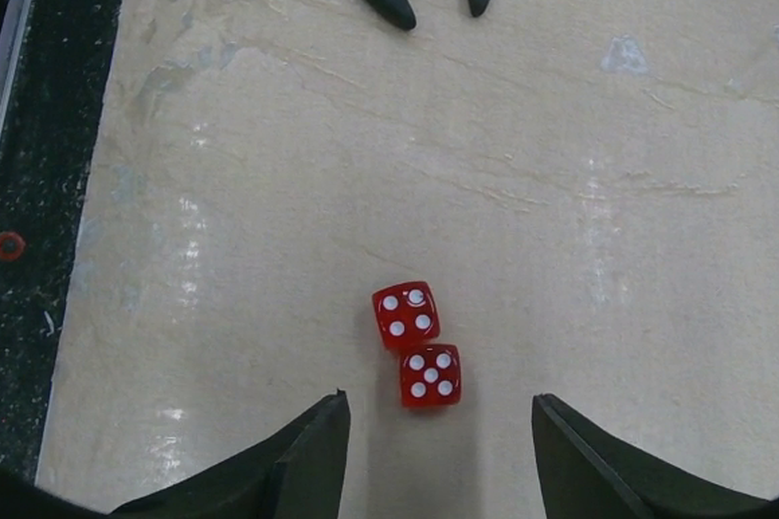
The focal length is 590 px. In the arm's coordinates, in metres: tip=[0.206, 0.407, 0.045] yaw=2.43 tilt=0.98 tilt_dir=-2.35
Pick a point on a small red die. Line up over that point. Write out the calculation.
Small red die: at (404, 303)
Spot straight below the gripper: (433, 401)
Gap right in the image ≈ -0.009 m
Gap up in the image ≈ 0.028 m
Image right, in the arm's axes = (cos(yaw), sin(yaw)) = (cos(2.43), sin(2.43)) = (-0.757, 0.653)
Image up, in the arm's axes = (-sin(yaw), cos(yaw)) = (-0.653, -0.757)
Move = gap right × image right + gap up × image up = -0.009 × (-0.757, 0.653) + 0.028 × (-0.653, -0.757) = (-0.011, -0.027) m
Target = tip + move = (0.206, 0.407) + (-0.011, -0.027) = (0.195, 0.380) m
Distance to move = √((-0.011)² + (-0.027)²) = 0.029 m
Lined up already (within 0.02 m)? 0.029 ≥ 0.02, so no
